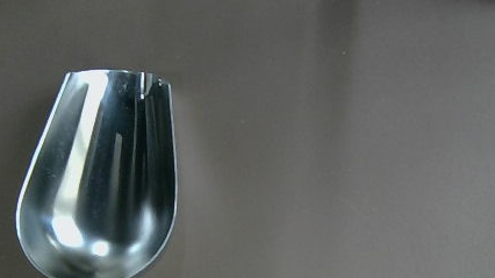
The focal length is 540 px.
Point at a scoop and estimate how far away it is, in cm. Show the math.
Location: (98, 199)
Endpoints: (16, 229), (135, 274)
Apparent size = √((135 - 16)² + (274 - 229)²) = 127 px
True size ≈ 7.6 cm
Distance from the camera = focal length × true size / apparent size = 540 × 7.6 / 127 = 32.3 cm
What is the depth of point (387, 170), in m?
0.36
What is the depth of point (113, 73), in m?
0.35
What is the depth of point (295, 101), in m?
0.36
